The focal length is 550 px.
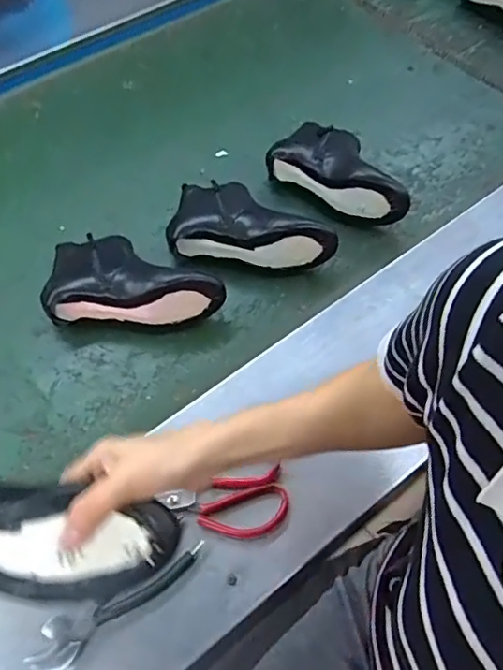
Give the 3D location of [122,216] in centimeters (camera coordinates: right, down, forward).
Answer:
(-20.1, -18.4, 88.2)

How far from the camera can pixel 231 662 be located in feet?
1.857

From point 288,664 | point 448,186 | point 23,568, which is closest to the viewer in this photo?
point 23,568

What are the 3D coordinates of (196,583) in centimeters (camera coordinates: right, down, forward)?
(-5.7, 25.7, 55.3)

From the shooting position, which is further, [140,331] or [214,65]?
[214,65]

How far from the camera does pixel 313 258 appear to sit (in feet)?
2.532

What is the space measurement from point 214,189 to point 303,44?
17.91 inches

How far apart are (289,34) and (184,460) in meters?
0.996

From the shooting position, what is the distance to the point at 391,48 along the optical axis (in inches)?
43.22

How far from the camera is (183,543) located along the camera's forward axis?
57.1 centimetres

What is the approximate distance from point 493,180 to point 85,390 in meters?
0.693

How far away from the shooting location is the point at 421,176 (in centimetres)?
89.5

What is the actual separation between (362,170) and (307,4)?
57.6cm

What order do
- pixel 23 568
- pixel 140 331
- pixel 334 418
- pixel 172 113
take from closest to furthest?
pixel 23 568
pixel 334 418
pixel 140 331
pixel 172 113

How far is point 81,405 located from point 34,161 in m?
0.476

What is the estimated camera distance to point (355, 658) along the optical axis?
1.749 ft

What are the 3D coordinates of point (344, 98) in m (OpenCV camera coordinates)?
(0.177, -0.447, 1.071)

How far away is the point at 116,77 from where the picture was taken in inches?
42.15

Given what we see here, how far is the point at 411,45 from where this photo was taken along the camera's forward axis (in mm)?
1104

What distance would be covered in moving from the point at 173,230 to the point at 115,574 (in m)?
0.523

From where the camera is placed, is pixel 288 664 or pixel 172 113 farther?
pixel 172 113

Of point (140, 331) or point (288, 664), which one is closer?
point (288, 664)

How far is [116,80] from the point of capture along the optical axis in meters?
1.069
